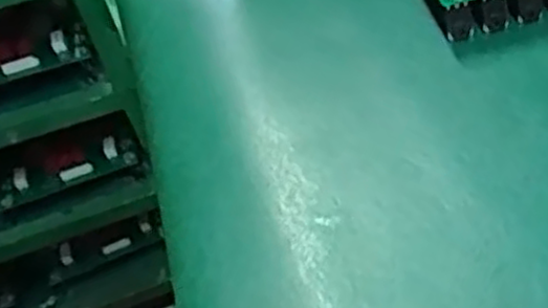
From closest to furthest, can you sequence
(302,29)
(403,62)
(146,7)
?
1. (403,62)
2. (302,29)
3. (146,7)

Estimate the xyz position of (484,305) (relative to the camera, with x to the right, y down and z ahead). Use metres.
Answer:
(0.088, 0.064, 0.305)

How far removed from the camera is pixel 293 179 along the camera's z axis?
1.228 feet

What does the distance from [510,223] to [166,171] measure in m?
0.183

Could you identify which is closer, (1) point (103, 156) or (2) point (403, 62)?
(2) point (403, 62)

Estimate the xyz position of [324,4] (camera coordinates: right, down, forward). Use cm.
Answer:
(3.2, -9.5, 47.2)

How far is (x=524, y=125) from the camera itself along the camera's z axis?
370 millimetres

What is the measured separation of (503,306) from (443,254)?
0.121 ft

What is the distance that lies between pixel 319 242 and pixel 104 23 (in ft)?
1.114

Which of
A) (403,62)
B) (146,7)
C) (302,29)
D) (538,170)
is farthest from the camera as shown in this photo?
(146,7)

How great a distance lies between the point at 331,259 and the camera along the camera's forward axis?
33.7cm

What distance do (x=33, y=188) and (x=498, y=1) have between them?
0.495 m

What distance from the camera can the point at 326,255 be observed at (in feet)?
1.115

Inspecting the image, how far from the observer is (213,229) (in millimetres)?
368

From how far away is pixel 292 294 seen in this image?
32.8cm

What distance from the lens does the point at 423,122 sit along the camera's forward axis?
38.5cm

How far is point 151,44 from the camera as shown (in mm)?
506

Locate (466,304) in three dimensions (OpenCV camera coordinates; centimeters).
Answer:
(8.1, 6.4, 30.7)

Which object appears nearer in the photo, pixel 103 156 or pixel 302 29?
pixel 302 29

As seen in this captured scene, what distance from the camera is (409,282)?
0.321 meters

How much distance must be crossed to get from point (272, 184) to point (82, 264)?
50.8 cm

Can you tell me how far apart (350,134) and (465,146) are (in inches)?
2.41

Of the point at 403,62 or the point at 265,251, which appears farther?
the point at 403,62
